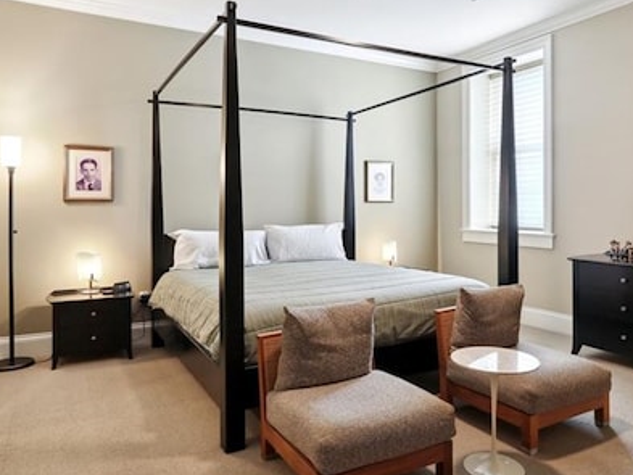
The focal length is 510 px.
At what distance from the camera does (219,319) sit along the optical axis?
2786 mm

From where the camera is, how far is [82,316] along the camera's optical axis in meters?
4.12

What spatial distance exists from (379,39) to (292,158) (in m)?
1.57

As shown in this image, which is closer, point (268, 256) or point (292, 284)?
point (292, 284)

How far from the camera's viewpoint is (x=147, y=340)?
4715 mm

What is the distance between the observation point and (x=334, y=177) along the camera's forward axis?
567 centimetres

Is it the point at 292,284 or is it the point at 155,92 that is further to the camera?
the point at 155,92

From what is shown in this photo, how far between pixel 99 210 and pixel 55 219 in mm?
347

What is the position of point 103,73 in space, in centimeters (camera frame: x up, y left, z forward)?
(144, 186, 453)

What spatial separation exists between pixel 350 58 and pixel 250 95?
4.30 ft

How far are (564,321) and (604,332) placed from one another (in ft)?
2.85

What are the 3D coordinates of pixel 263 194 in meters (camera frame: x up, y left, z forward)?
(0.45, 0.54, 5.29)

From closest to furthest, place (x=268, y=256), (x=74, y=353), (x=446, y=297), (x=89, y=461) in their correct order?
(x=89, y=461)
(x=446, y=297)
(x=74, y=353)
(x=268, y=256)

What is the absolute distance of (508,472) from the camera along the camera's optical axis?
233 cm

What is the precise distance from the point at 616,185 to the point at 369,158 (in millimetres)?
2568

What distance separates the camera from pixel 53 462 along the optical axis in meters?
2.56

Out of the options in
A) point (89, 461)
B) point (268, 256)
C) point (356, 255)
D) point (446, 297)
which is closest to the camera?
point (89, 461)

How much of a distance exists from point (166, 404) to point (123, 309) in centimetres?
125

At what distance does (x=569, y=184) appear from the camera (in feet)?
15.6

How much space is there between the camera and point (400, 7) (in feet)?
14.8

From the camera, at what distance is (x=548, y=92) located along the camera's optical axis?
191 inches

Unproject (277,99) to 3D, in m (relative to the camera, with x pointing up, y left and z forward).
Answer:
(1.45, 0.40, 5.32)

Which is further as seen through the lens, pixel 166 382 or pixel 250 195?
pixel 250 195
